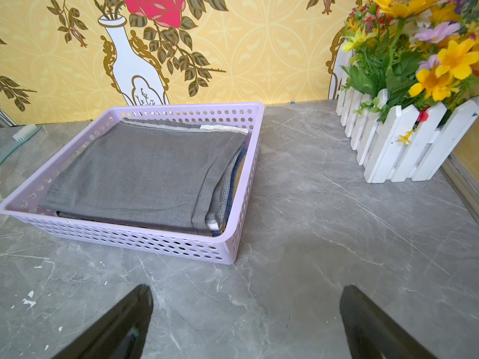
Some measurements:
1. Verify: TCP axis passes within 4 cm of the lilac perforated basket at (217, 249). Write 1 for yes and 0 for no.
0
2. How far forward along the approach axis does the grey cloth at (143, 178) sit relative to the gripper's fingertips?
20.6 cm
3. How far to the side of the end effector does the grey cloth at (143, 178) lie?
14.7 cm to the left
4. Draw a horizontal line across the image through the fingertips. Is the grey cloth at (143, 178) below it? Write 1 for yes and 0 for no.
0
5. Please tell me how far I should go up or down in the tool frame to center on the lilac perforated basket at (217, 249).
8.1 cm down
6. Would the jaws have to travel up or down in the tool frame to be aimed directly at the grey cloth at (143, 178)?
down
